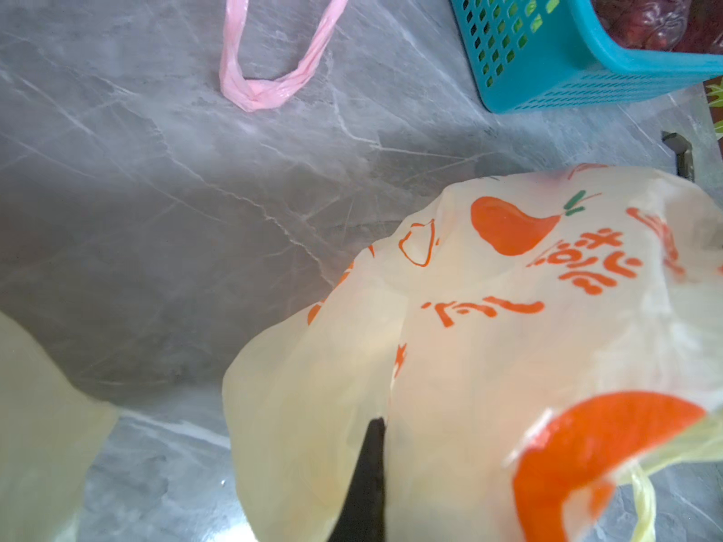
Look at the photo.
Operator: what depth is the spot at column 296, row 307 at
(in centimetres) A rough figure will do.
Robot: 18 centimetres
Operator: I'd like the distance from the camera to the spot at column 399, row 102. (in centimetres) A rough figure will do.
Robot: 23 centimetres
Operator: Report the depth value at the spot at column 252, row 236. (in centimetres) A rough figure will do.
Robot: 18 centimetres
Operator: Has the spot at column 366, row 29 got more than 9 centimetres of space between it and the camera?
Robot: yes
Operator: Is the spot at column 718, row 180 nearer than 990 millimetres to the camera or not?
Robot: yes
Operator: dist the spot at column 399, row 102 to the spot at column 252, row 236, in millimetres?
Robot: 145 millimetres
